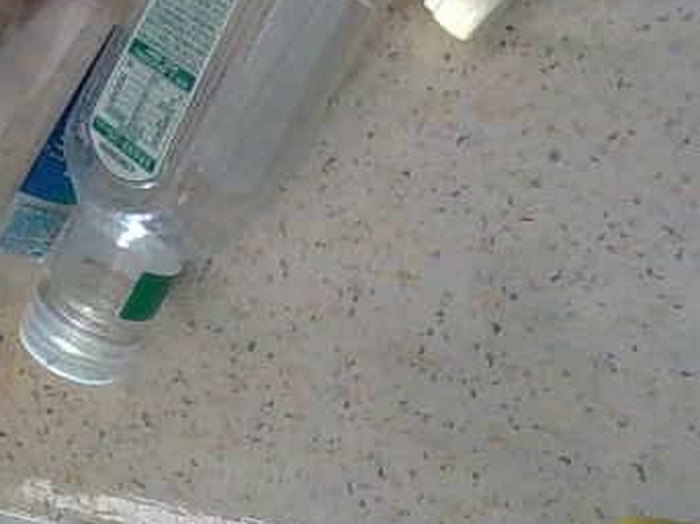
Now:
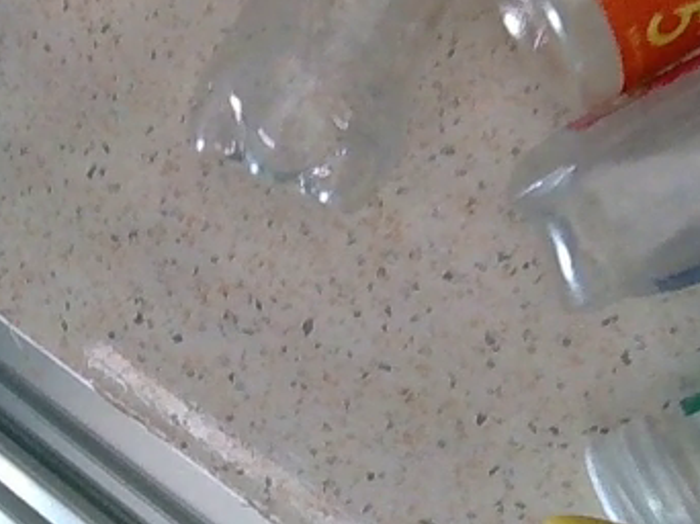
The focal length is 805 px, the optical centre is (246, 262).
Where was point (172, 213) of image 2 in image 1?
out of view
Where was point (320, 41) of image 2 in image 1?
out of view
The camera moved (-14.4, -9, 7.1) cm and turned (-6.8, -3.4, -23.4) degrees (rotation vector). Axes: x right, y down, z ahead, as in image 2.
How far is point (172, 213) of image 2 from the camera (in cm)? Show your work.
In image 1: out of view, so can't triangulate
Estimated depth ≈ 28.5 cm
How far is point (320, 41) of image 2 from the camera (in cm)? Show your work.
In image 1: out of view, so can't triangulate
Estimated depth ≈ 21.8 cm
